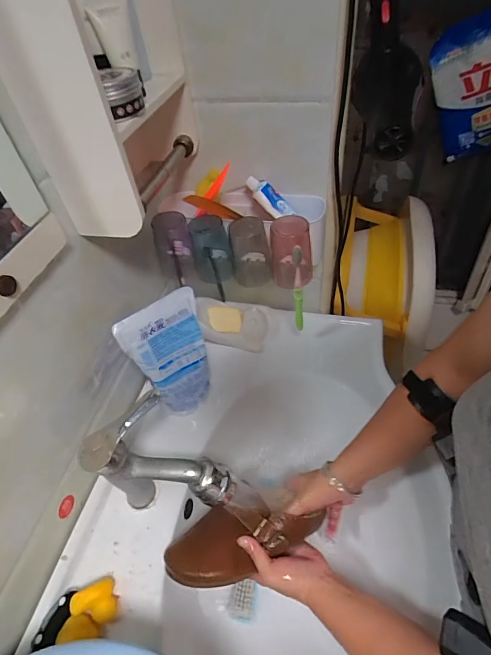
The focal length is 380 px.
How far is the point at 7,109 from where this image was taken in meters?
0.36

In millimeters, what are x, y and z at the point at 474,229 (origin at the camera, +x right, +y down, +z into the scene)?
(789, -339, 1301)

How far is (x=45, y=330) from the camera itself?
0.45 metres

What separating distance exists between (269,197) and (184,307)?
214 millimetres

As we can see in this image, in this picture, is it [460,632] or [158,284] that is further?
[158,284]

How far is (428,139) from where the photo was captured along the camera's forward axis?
1.14m

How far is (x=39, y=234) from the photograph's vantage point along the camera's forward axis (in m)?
0.41

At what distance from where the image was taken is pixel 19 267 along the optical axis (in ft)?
1.25

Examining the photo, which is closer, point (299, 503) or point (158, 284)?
point (299, 503)

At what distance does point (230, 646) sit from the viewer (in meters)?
0.52

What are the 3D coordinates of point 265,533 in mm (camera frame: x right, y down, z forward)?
(26, 265, 485)

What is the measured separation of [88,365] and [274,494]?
335mm

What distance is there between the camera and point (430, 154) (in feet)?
3.82

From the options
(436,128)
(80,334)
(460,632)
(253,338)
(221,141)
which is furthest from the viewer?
(436,128)

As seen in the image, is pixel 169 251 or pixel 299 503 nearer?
pixel 299 503

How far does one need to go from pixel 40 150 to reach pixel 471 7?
1092mm

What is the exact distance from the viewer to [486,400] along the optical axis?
0.30 m

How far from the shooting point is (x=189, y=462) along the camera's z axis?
0.48m

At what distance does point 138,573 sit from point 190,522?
0.09 m

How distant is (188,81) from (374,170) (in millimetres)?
794

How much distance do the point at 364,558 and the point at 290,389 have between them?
0.917 feet

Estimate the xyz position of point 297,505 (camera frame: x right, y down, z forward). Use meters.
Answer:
(0.071, 0.242, 0.514)

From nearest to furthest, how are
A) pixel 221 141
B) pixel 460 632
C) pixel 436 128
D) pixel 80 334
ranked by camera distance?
pixel 460 632, pixel 80 334, pixel 221 141, pixel 436 128
